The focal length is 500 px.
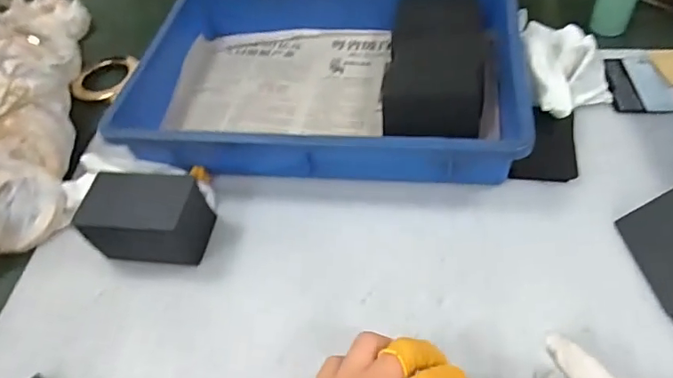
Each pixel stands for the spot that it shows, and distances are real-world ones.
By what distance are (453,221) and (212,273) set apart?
20.6cm

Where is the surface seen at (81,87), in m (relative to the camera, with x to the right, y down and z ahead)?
(-0.285, -0.113, 0.580)

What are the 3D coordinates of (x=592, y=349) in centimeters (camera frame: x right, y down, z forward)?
(17.8, 11.1, 33.9)

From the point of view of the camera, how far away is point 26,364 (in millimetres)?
377

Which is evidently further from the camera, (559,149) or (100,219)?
(559,149)

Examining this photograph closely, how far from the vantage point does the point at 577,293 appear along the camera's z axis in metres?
0.366

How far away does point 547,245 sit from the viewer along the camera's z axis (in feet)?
1.297

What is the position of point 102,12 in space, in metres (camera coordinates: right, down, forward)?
(-0.348, -0.263, 0.773)

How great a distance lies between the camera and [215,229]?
444 millimetres

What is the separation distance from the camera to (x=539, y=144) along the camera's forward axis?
1.475 feet

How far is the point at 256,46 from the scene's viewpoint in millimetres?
587

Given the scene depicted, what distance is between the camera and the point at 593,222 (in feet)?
1.312

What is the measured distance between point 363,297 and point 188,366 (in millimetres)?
136

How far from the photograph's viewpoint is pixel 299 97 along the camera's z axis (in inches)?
21.02

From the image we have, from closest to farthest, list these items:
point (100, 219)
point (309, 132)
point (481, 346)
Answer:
point (481, 346), point (100, 219), point (309, 132)

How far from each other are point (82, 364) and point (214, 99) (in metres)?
0.275

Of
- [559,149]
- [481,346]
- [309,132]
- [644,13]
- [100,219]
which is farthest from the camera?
[644,13]

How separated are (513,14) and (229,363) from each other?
15.95 inches

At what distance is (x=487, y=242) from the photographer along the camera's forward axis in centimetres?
40.7

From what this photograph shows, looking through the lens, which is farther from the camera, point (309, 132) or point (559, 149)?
point (309, 132)

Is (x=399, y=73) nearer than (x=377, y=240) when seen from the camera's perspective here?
No

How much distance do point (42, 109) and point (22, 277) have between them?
16.0 cm
